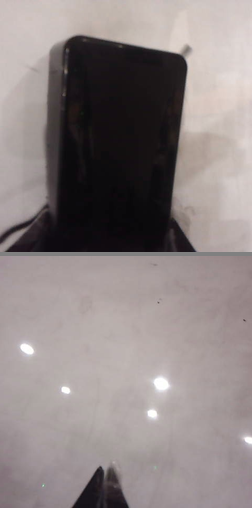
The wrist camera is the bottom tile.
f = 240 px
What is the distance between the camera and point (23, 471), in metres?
0.263 metres

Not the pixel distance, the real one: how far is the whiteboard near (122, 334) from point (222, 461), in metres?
0.197 metres

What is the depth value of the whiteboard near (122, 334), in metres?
0.325 metres

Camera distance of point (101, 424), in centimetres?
28.0 centimetres

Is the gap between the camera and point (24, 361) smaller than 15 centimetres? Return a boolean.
false

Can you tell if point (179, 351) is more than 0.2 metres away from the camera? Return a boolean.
true

